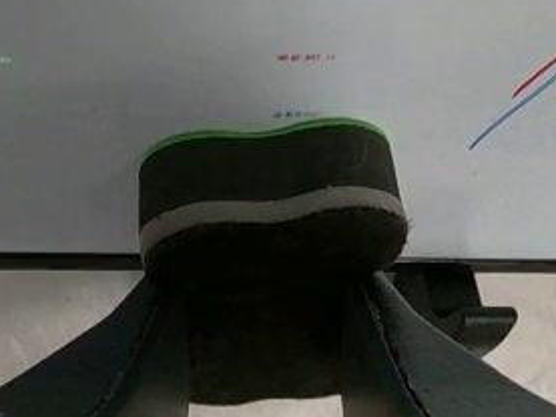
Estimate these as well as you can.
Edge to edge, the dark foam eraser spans 2 cm.
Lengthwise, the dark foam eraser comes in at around 4 cm.
